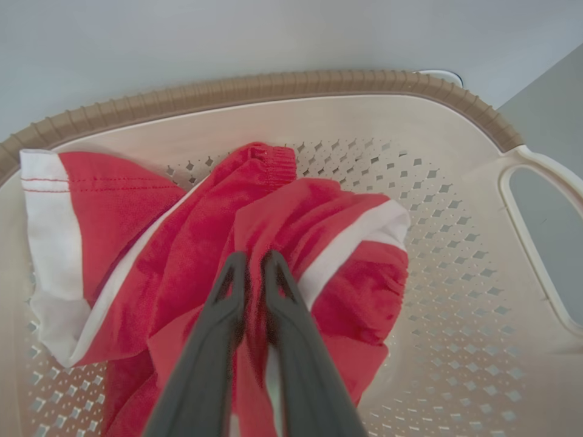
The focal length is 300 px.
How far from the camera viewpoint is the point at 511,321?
0.667 ft

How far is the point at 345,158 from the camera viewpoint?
0.242 metres

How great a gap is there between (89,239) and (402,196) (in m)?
0.243

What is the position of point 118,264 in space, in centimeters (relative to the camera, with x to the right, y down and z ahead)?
(-10.3, 2.7, 16.2)

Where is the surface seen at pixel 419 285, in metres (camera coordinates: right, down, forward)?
(0.112, 0.059, 0.268)

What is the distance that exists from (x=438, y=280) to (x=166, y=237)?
21.8 cm

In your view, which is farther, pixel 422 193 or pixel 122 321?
pixel 422 193

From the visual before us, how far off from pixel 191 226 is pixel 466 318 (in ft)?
0.700

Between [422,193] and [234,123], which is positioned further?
[422,193]

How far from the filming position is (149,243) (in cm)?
16.0

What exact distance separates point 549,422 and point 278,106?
241 mm

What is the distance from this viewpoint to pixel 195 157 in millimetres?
180

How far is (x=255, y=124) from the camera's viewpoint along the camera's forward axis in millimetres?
186

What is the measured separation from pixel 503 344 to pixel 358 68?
0.205 meters

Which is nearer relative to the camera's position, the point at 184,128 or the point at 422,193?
the point at 184,128

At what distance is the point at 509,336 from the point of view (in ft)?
0.664

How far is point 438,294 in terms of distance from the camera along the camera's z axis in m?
0.253

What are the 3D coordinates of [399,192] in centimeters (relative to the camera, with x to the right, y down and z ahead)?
(9.4, -2.2, 26.9)

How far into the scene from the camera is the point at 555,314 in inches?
7.15

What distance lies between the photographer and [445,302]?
24.7 cm
